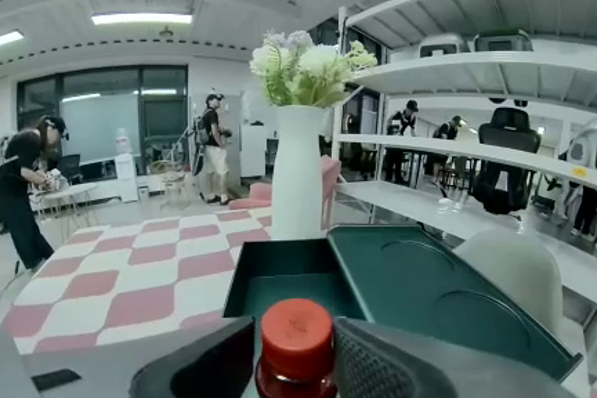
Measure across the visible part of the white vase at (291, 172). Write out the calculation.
Actual size ≈ 7.8 cm
Edge pixels: (274, 172), (320, 173)
Size in pixels = √((320 - 274)² + (173 - 172)²) = 46 px
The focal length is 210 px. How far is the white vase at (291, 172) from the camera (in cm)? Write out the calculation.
Distance = focal length · actual size / size in pixels = 210 · 7.8 / 46 = 35.6 cm
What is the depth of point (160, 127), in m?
3.675
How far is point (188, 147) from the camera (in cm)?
402.3
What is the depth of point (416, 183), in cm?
415.2
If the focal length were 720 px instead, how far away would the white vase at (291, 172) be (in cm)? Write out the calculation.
Distance = focal length · actual size / size in pixels = 720 · 7.8 / 46 = 122.1 cm
